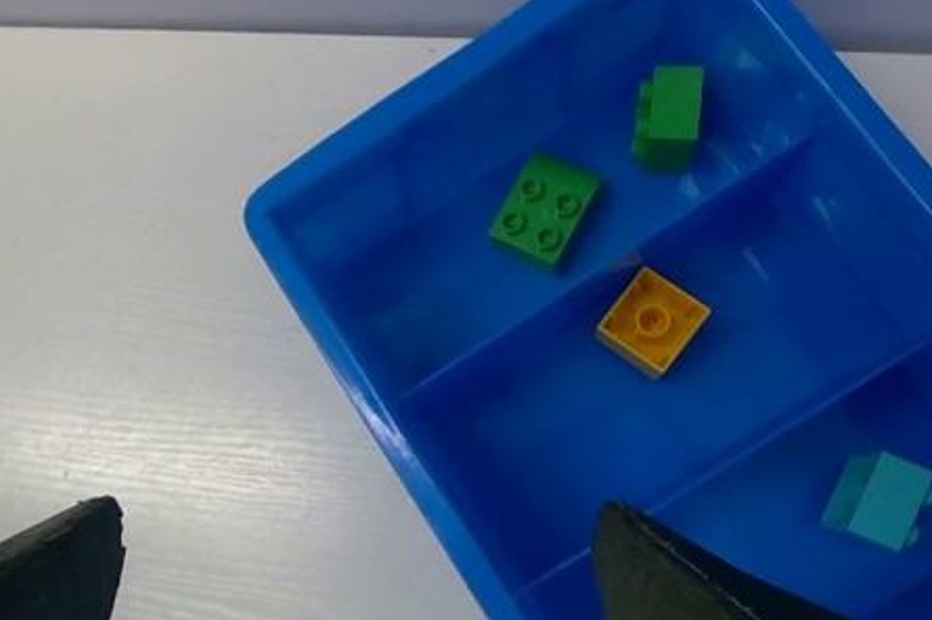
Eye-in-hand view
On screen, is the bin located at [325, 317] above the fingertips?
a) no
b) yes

b

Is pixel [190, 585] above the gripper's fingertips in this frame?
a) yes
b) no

b

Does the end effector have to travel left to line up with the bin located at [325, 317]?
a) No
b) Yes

b

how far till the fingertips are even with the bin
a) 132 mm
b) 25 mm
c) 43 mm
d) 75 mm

a

